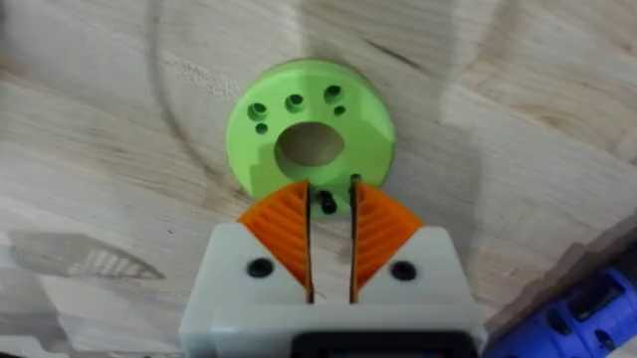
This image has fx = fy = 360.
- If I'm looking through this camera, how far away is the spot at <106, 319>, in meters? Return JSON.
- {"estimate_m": 0.302}
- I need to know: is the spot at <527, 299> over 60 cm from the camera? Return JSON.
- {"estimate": false}
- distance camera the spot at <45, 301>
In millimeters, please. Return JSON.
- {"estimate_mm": 291}
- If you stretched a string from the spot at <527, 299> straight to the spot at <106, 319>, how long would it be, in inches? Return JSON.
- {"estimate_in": 13.2}
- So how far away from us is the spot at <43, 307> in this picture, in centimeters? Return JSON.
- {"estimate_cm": 29.5}
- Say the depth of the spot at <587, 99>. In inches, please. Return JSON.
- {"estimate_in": 7.5}
